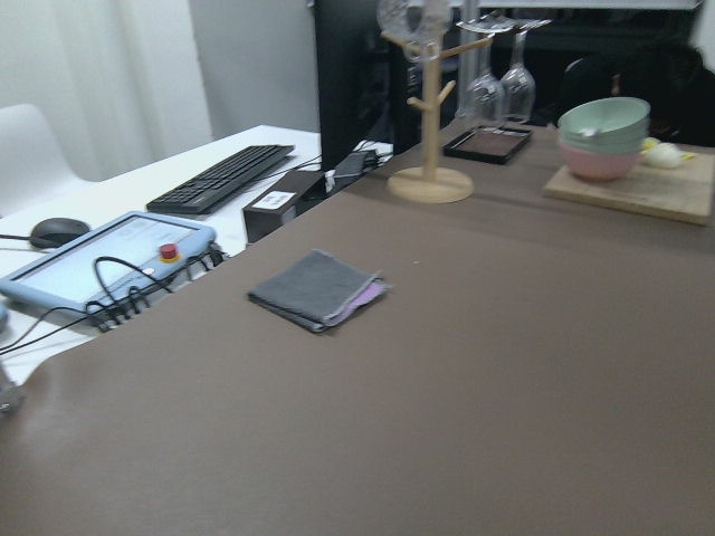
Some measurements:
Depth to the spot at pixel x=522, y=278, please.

644 millimeters

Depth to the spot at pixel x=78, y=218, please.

1074 millimeters

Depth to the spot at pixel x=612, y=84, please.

1331 millimeters

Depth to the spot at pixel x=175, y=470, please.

408 millimeters

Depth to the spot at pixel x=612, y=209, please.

815 millimeters

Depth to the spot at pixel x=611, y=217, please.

791 millimeters

